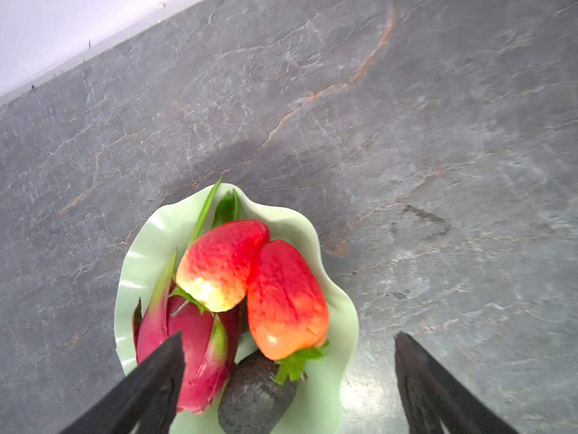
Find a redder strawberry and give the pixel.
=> column 285, row 297
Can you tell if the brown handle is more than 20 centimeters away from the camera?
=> I can't tell, because I don't see any brown handle.
